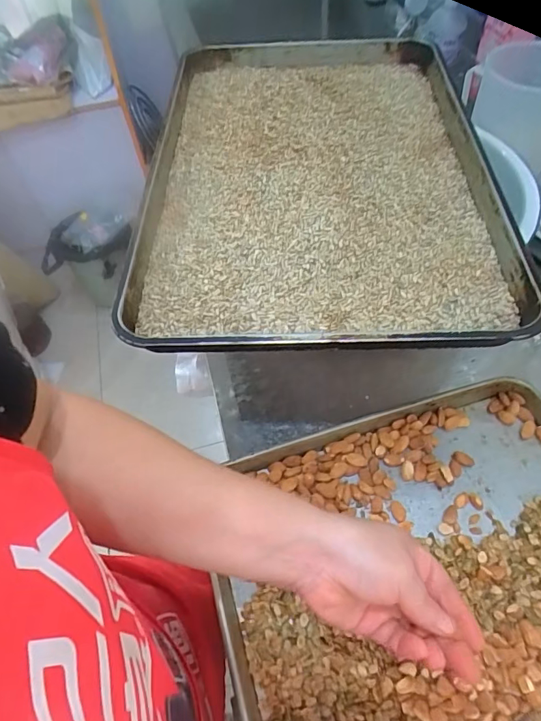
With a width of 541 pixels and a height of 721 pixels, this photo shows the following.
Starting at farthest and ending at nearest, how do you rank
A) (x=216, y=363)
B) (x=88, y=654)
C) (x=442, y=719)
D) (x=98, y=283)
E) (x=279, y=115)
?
1. (x=98, y=283)
2. (x=279, y=115)
3. (x=216, y=363)
4. (x=442, y=719)
5. (x=88, y=654)

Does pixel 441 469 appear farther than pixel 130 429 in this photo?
Yes

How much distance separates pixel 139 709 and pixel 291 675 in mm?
258

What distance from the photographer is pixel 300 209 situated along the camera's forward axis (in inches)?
21.72

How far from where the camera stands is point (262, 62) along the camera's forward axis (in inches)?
29.56

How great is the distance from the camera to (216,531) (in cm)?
30.2

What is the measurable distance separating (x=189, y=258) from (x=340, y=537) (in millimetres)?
335

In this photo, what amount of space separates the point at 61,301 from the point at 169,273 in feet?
4.352

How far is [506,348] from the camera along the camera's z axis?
0.597 m

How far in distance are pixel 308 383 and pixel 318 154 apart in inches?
12.19

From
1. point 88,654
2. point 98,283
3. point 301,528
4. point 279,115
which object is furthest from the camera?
point 98,283

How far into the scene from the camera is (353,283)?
481mm

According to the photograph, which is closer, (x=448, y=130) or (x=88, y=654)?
(x=88, y=654)

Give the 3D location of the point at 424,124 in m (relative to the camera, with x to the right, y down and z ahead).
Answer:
(0.216, -0.334, 0.647)

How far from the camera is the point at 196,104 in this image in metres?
0.681

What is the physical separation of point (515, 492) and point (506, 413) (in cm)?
9.1

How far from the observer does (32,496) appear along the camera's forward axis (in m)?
0.197

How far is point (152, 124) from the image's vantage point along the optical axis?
1602 millimetres

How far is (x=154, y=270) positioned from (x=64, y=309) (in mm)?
1321

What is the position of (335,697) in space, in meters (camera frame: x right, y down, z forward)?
(0.055, 0.285, 0.391)

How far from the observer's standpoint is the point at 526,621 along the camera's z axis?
0.412 m

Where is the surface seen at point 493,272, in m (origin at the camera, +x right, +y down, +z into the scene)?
(0.230, -0.091, 0.474)
